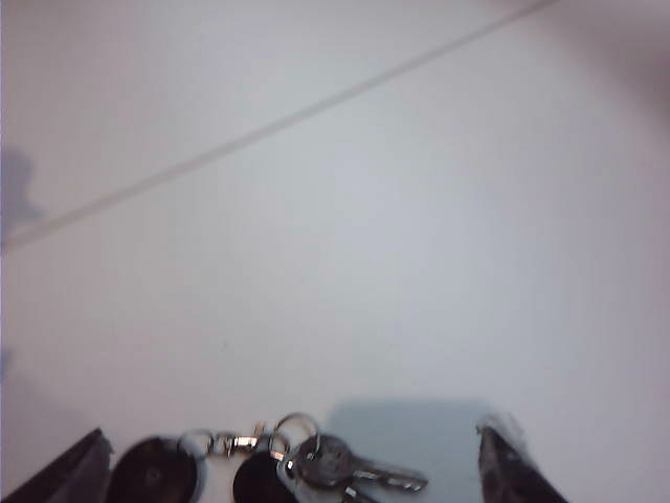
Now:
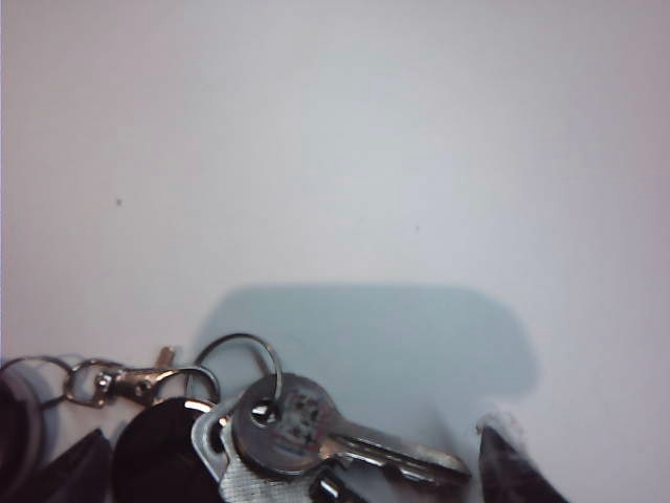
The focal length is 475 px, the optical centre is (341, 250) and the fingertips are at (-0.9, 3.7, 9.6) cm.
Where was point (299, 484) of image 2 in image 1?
[336, 491]
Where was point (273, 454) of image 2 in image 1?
[319, 475]
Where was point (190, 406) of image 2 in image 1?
[272, 455]
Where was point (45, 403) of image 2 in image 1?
[199, 458]
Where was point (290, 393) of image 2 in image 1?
[325, 445]
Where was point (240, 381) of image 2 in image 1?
[298, 440]
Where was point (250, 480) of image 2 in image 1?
[310, 490]
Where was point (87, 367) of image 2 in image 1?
[219, 436]
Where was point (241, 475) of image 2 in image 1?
[304, 488]
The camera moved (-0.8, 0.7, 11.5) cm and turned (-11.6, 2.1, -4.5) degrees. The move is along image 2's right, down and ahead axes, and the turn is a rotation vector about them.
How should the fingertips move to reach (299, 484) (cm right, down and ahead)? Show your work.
Match in image 1: (336, 491)
Lens distortion: small
With the camera's turn undone = (336, 491) rotated by (11.6, -2.1, 4.5) degrees = (306, 379)
Disparity in y = 379 − 484 = -105 px
Pixels from centre = 379 − 250 = 129 px
Depth = (focal length × move down − pixels from centre × move ahead) / disparity = (475 × 0.7 − 129 × 11.5) / (-105) = (332.5 − 1483.5) / (-105) = -1151 / (-105) = 11.0 cm
Right of the camera = (x − centre x) × depth / focal length = (299 − 341) × 11.0 / 475 = -1.0 cm
Down from the camera = (y − centre y) × depth / focal length = (484 − 250) × 11.0 / 475 = 5.4 cm
From the fingertips = (right, down, depth) − fingertips = (-1.0, 5.4, 11.0) − (-0.9, 3.7, 9.6) = (-0.1, 1.7, 1.4) cm
Between the fingers? no
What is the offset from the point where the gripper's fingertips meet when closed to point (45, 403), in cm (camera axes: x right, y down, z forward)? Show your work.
Match in image 1: (199, 458)
Lens distortion: small
With the camera's turn undone = (199, 458) rotated by (11.6, -2.1, 4.5) degrees = (178, 342)
Disparity in x = 178 − 45 = 133 px
Pixels from centre = 178 − 341 = -163 px
Depth = (focal length × move right − pixels from centre × move ahead) / disparity = (475 × (-0.8) − (-163) × 11.5) / 133 = (-380 − (-1874.5)) / 133 = 1494.5 / 133 = 11.2 cm
Right of the camera = (x − centre x) × depth / focal length = (45 − 341) × 11.2 / 475 = -7.0 cm
Down from the camera = (y − centre y) × depth / focal length = (403 − 250) × 11.2 / 475 = 3.6 cm
From the fingertips = (right, down, depth) − fingertips = (-7.0, 3.6, 11.2) − (-0.9, 3.7, 9.6) = (-6.1, -0.1, 1.6) cm
Between the fingers? no
